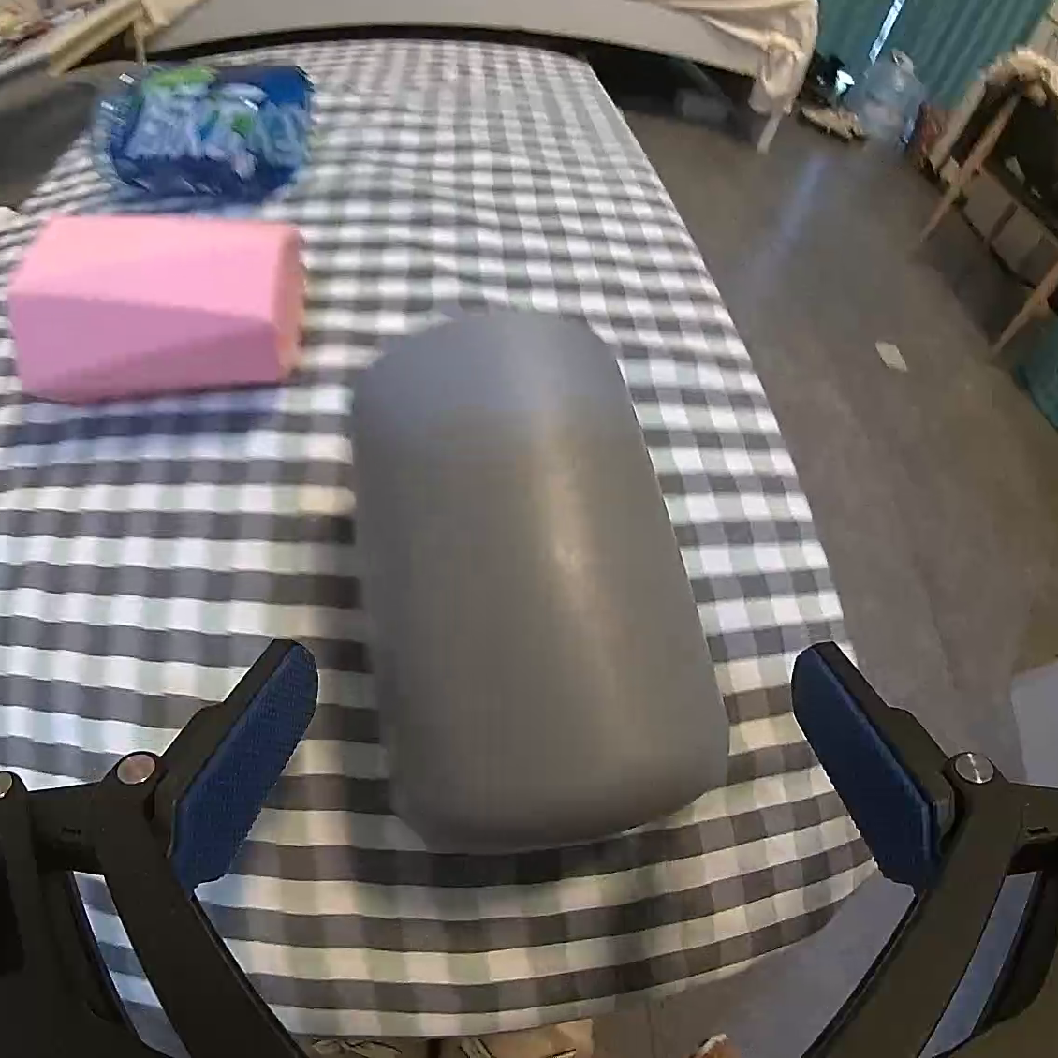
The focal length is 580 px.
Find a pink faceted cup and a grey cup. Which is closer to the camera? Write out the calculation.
Pink faceted cup: at (155, 310), depth: about 13.2 cm
Grey cup: at (530, 581), depth: about 9.5 cm
Depths: 9.5 < 13.2
Closer to the camera: grey cup
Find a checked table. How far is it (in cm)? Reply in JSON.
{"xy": [109, 572], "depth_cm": 13.4}
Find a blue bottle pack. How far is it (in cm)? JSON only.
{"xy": [207, 132], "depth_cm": 18.3}
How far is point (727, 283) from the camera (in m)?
1.113
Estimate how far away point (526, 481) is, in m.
0.101
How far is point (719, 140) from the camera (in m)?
1.518
